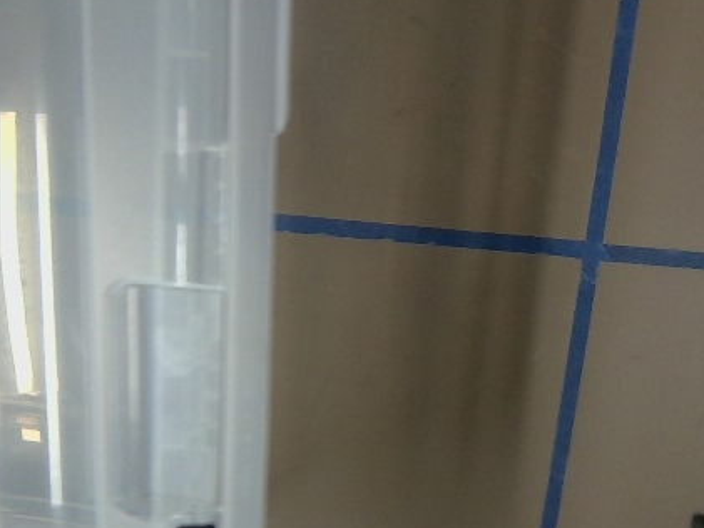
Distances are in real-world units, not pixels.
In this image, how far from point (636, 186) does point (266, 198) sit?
0.248 meters

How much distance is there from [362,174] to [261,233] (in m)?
0.181

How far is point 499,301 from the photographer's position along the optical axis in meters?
0.432

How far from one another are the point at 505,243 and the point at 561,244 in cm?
3.1

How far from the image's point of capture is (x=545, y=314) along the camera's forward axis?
0.433 meters

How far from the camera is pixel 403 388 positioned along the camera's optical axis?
44.9 centimetres

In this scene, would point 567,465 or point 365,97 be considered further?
point 567,465

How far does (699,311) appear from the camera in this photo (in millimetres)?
426

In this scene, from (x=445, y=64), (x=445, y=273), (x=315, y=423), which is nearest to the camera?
(x=445, y=64)

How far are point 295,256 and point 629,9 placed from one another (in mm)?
220

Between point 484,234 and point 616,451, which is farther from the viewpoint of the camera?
point 616,451

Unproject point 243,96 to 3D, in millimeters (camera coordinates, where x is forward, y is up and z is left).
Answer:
(233, 50, 32)

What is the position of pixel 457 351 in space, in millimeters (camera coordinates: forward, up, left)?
(442, -50, -61)

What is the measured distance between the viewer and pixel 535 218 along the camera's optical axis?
16.47 inches

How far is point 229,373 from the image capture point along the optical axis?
10.13 inches

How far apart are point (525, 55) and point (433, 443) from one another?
228 mm

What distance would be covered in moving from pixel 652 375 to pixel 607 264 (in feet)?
0.239

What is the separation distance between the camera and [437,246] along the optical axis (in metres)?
0.426

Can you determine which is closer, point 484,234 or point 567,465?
point 484,234

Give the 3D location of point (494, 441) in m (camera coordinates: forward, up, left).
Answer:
(0.455, -0.106, -0.084)

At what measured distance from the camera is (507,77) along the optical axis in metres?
0.400

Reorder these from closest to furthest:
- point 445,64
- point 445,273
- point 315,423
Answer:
point 445,64, point 445,273, point 315,423

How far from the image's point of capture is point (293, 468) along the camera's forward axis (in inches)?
18.38
